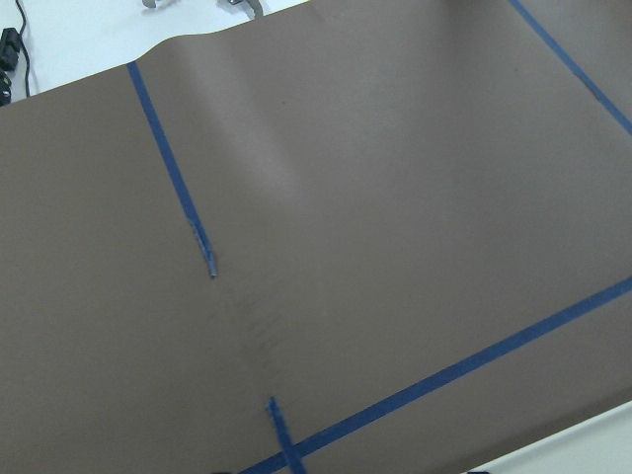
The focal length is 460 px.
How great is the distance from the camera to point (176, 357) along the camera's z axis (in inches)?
13.87

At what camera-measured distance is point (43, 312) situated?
36.9 cm

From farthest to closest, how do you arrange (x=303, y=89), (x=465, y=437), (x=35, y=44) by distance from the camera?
(x=35, y=44) > (x=303, y=89) > (x=465, y=437)

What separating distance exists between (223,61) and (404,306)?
30.6cm

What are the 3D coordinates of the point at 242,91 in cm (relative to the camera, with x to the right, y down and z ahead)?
(-7.3, -14.7, 45.4)

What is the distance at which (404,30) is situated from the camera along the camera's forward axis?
48.0 cm

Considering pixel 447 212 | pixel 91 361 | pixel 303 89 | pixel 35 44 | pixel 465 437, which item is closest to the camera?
pixel 465 437

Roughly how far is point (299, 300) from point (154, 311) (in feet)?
0.382

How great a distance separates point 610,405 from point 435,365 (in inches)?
4.95

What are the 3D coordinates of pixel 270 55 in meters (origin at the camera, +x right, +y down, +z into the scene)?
(-0.048, -0.189, 0.471)

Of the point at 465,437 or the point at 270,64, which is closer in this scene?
the point at 465,437

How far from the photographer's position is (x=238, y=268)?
1.246ft

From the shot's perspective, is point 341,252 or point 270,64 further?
point 270,64

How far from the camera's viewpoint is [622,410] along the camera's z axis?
324mm

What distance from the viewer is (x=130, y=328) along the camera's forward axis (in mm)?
362

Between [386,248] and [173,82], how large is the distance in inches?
10.70

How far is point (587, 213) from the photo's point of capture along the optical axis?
39.0 centimetres

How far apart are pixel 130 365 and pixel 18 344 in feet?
0.309

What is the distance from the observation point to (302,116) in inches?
17.32

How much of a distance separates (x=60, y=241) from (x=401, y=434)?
319mm

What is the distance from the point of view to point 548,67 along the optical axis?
0.455 m

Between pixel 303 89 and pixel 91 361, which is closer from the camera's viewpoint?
pixel 91 361

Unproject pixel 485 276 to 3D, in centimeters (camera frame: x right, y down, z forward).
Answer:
(13.6, 3.0, 37.1)
